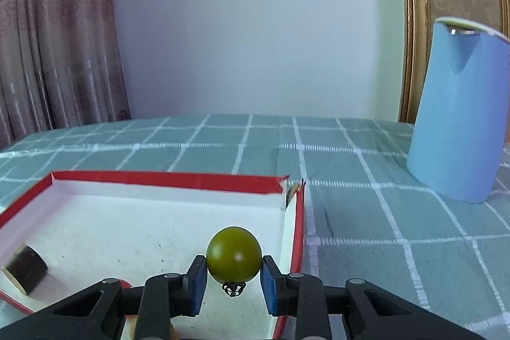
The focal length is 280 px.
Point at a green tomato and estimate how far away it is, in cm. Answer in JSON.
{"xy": [234, 255], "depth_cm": 12.3}
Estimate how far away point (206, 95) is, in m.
1.110
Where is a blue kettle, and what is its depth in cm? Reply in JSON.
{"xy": [459, 108], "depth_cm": 24.2}
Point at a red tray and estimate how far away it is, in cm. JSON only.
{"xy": [169, 179], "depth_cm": 29.2}
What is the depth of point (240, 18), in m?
0.889
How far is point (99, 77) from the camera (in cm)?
112.4
